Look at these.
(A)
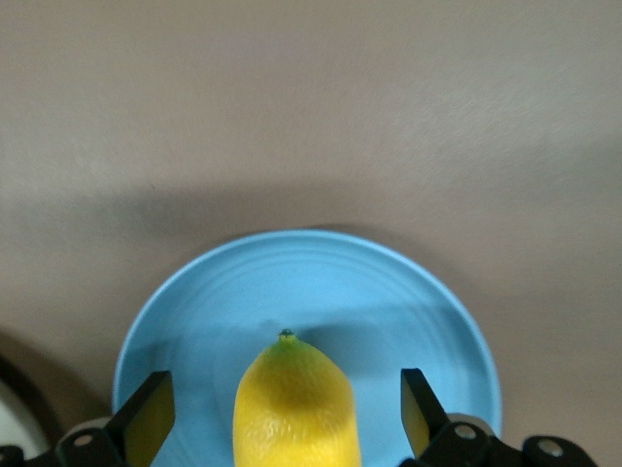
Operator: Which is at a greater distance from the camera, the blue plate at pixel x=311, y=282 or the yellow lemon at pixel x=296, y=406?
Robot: the blue plate
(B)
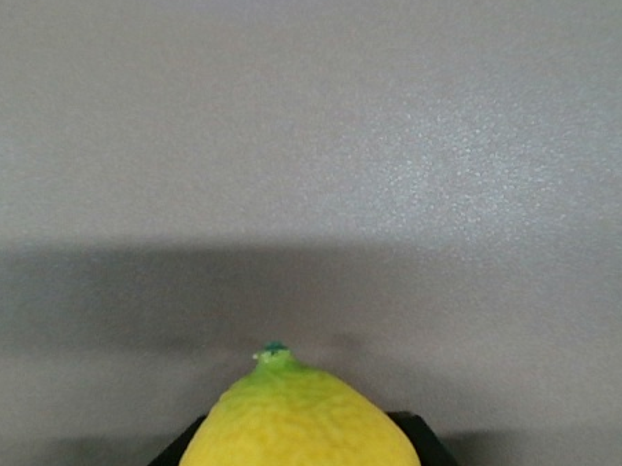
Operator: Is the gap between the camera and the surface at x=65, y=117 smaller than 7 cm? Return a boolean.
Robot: false
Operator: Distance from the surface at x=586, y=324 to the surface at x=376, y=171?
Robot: 7.4 cm
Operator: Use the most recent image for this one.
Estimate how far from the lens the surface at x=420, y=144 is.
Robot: 14.9 cm
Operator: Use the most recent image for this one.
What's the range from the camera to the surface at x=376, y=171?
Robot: 15.0 cm
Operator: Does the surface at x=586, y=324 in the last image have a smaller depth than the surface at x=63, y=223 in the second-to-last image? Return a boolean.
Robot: true
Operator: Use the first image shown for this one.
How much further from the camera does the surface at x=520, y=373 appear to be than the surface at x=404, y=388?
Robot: 7.3 cm
